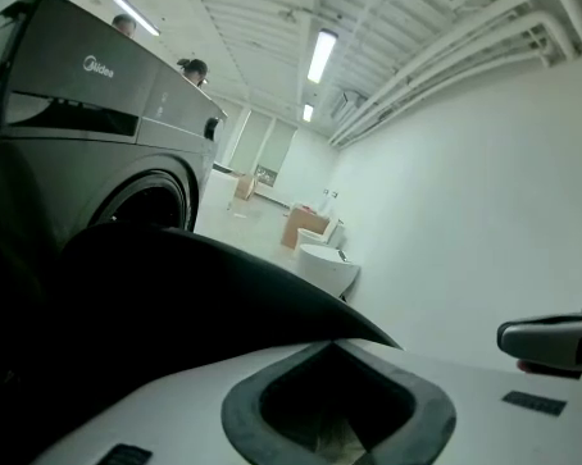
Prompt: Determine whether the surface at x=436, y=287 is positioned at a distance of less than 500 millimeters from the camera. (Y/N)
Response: N

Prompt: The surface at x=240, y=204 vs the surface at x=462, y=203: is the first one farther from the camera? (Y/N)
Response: Y

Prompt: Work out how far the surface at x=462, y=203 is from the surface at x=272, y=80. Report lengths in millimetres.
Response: 4359 millimeters

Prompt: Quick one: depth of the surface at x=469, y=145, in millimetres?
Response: 1019 millimeters

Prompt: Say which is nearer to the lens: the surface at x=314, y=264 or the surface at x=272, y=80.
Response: the surface at x=314, y=264

